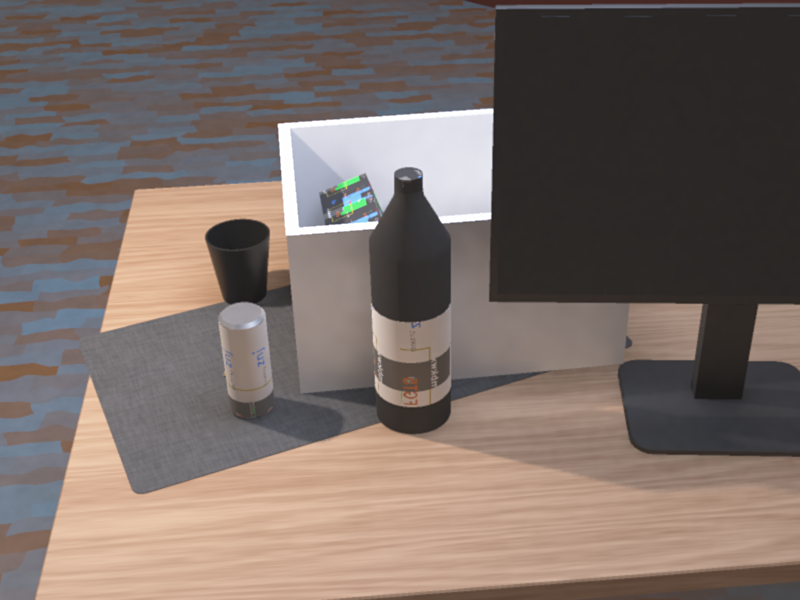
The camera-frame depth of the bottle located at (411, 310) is 4.0 feet.
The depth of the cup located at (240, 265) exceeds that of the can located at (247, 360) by 0.7 feet.
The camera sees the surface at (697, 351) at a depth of 4.3 feet.
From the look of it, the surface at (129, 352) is 4.8 feet from the camera.
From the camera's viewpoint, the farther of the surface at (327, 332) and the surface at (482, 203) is the surface at (482, 203).
